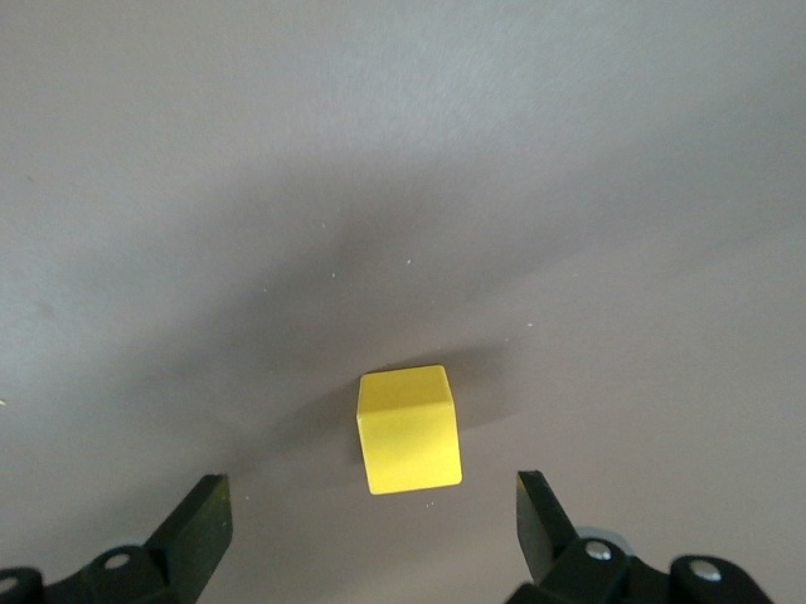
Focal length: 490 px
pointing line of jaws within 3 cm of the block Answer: yes
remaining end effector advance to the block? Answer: 8.8 cm
